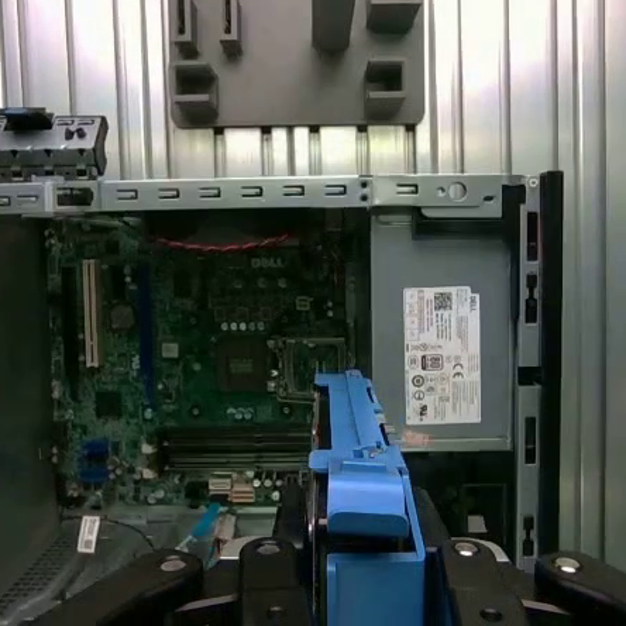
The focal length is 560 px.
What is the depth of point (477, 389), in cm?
31.5
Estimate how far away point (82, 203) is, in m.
0.294
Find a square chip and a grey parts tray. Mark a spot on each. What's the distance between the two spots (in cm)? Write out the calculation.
Square chip: at (241, 357), depth ≈ 45.5 cm
Grey parts tray: at (291, 37), depth ≈ 45.2 cm
Gap in the image plane ≈ 26.4 cm
Depth gap = 45.5 − 45.2 = 0.3 cm
Distance = √(gap in the image plane² + depth gap²) = √(26.4² + 0.3²) = 26.4 cm
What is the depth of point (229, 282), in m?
0.452
